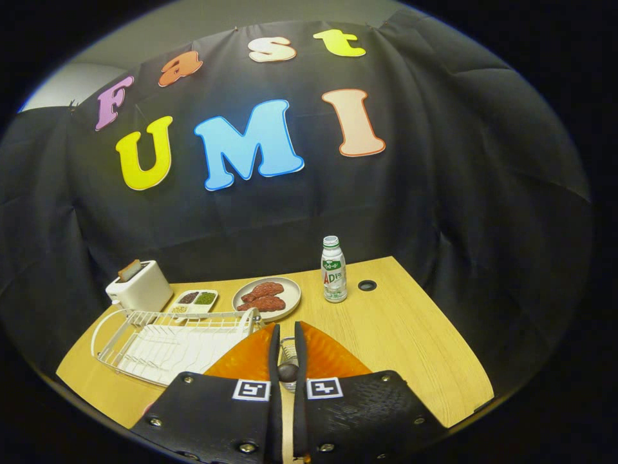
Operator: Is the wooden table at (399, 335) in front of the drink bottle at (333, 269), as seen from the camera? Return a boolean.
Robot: True
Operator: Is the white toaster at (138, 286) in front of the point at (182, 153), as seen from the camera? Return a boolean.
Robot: True
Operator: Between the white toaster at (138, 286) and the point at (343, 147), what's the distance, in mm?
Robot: Best guess: 821mm.
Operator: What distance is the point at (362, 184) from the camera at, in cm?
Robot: 68.4cm.
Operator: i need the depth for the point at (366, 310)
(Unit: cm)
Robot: I'd estimate 48.5cm.
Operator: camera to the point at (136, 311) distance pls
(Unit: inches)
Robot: The point at (136, 311) sits about 16.3in away.
